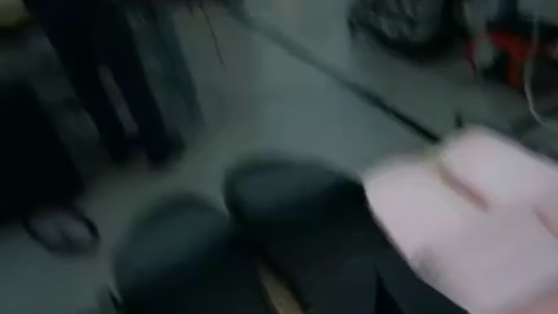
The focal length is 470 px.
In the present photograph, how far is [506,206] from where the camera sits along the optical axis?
330mm

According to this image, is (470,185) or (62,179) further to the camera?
(62,179)

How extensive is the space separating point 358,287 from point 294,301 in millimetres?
281

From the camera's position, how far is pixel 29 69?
2378 mm

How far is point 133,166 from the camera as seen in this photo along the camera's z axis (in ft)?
8.62

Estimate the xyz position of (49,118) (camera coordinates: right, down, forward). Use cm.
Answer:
(-102.2, -16.5, 224.7)

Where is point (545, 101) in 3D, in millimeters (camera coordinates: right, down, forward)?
(1485, -315, 2482)

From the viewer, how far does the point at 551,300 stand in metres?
0.28

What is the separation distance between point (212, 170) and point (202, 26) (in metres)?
2.31

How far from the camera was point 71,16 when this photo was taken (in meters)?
2.09

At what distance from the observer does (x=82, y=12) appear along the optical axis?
2.10 m

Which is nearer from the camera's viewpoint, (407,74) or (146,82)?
(146,82)

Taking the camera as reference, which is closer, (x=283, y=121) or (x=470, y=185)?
(x=470, y=185)

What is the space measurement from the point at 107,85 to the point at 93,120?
0.604 feet

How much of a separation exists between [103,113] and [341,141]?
1.17 meters

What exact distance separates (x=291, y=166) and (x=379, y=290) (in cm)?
36.0

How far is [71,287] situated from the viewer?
1.92 m

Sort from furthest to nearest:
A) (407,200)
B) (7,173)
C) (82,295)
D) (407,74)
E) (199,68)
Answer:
(199,68) → (407,74) → (7,173) → (82,295) → (407,200)

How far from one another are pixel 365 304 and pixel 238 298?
0.28 metres

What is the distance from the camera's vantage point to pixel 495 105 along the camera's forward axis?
8.297 ft

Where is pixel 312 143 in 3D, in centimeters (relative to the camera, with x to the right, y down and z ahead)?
(18.3, -7.0, 251.2)

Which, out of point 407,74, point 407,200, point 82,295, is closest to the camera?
point 407,200

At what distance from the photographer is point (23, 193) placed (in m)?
2.28
